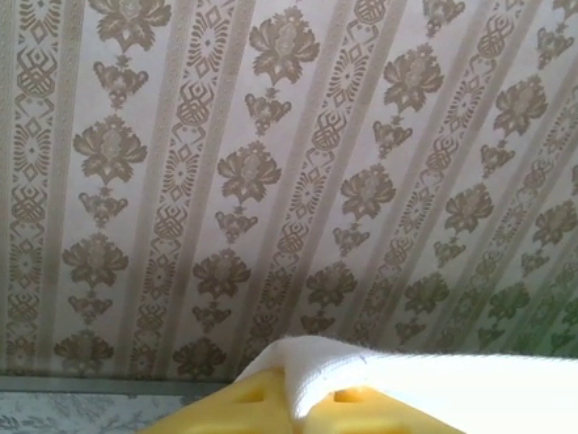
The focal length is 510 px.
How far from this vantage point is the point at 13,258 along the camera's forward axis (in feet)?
1.748

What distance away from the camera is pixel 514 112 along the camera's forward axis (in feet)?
1.875

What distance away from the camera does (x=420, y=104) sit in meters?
0.541

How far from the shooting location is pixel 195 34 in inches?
17.96

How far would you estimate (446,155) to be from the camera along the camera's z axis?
0.582m

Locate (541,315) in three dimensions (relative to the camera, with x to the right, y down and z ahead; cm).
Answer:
(38.0, 14.8, 76.8)

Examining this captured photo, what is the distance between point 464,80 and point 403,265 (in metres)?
0.241

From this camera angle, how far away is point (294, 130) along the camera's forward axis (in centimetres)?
52.6

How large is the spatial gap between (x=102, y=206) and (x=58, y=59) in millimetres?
152

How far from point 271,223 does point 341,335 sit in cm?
21.3

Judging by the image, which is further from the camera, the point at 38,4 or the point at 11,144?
the point at 11,144

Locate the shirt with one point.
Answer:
(544, 432)

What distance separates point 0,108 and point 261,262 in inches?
12.31

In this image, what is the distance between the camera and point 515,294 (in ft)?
2.396

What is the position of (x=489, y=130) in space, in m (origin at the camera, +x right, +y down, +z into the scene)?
(0.227, -0.098, 0.577)

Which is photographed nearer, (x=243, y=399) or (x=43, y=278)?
(x=243, y=399)

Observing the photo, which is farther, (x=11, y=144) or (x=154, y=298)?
(x=154, y=298)

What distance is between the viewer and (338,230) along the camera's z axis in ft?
1.984
